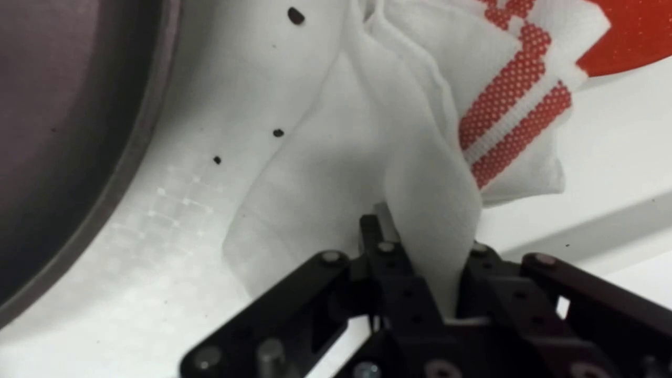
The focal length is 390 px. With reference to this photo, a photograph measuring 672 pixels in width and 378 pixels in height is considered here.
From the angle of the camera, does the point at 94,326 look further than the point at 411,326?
Yes

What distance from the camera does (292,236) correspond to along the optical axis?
17.7 centimetres

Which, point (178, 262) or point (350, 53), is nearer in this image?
point (350, 53)

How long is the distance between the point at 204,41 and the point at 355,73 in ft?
0.216

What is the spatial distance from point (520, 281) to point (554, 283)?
0.017 metres

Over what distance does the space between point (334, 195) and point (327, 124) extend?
0.102 ft

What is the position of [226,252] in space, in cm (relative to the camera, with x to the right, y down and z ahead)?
(-5.4, 3.0, 18.7)

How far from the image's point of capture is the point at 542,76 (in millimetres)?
142

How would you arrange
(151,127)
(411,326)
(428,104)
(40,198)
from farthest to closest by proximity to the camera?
(40,198) → (428,104) → (151,127) → (411,326)

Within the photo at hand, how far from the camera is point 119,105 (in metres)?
0.162

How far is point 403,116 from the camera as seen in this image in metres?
0.145

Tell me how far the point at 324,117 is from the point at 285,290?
8.6 centimetres

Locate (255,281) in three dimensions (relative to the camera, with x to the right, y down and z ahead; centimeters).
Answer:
(-4.0, 4.4, 18.6)

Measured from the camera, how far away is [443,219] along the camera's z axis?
5.12 inches

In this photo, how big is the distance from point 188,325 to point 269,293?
119mm

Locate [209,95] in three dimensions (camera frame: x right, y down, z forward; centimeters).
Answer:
(-5.6, -4.2, 16.9)

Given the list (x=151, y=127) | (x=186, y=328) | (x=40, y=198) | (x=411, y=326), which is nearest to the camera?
(x=411, y=326)

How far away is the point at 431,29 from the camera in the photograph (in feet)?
0.481

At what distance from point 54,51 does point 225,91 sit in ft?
0.229

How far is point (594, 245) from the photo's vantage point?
212 millimetres

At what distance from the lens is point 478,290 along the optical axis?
4.34 inches

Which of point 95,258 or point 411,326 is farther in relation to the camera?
point 95,258

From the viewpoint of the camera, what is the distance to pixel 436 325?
0.087m
